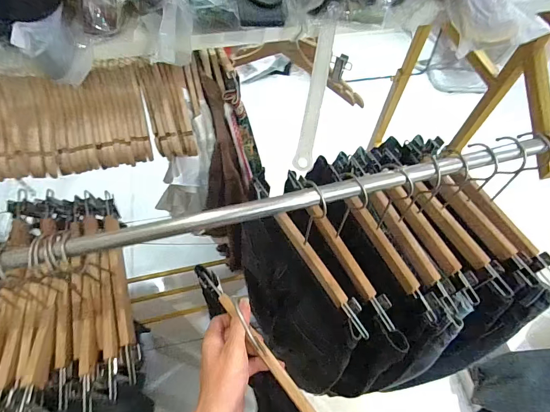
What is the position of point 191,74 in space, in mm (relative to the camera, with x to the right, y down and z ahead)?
(-183, -288, 744)

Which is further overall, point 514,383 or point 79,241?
point 514,383

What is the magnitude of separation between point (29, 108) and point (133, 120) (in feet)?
0.649

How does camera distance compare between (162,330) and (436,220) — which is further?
(162,330)

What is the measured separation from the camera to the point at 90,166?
27.19 inches

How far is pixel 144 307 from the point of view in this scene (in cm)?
146.5

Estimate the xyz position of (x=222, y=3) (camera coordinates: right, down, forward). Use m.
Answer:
(-0.046, -0.178, 0.298)

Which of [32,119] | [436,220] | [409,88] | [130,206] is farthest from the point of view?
[409,88]

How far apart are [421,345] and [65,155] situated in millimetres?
730

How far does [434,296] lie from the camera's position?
0.480m

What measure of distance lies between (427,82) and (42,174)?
2.384m

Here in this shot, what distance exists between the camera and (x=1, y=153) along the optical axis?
2.194 feet

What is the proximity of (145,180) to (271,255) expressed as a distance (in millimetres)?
1235

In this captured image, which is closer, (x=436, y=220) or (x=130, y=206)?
(x=436, y=220)

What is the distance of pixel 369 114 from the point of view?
132.1cm

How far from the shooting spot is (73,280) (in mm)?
495

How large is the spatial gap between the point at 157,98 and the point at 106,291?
16.43 inches

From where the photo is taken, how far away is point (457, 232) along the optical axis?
52.6 cm

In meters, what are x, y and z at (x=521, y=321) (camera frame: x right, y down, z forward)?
(0.395, 0.185, 0.541)

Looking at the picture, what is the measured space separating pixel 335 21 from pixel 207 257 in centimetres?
139.0

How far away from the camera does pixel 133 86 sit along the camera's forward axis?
712mm

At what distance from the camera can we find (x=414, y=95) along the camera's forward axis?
2.459 meters

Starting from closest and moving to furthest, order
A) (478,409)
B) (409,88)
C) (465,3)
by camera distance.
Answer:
(465,3) → (478,409) → (409,88)
